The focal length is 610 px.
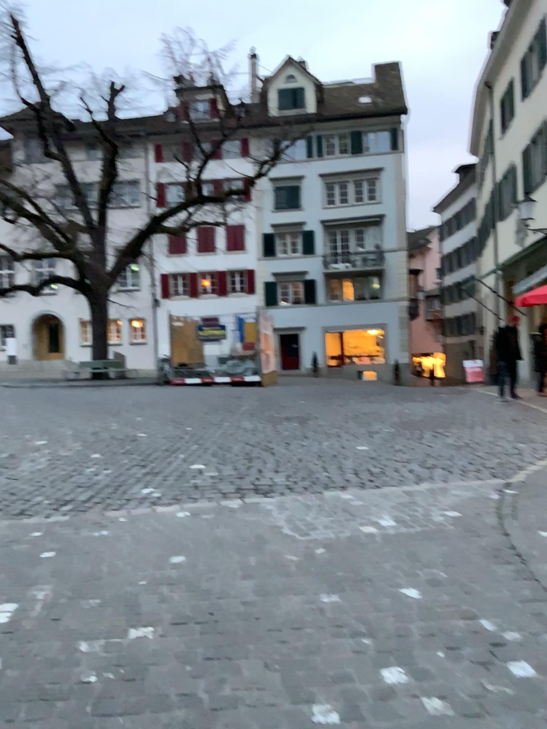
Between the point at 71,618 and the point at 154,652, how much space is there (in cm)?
57

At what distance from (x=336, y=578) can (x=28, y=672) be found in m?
1.60

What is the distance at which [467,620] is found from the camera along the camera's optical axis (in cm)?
282

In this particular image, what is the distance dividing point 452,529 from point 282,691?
7.07ft

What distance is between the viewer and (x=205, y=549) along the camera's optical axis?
3.80 meters

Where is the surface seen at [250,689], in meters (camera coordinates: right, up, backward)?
(-0.08, -1.24, -2.28)

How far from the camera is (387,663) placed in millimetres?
2467

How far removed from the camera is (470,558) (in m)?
3.58

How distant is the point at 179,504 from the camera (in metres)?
4.78

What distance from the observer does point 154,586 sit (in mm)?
3248

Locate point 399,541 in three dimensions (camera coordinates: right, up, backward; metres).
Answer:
(0.81, -1.18, -3.90)

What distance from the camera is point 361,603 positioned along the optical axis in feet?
9.88

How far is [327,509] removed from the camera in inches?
180

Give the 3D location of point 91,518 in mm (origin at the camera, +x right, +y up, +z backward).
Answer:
(-1326, -1185, -4461)

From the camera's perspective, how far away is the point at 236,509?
4.63 meters
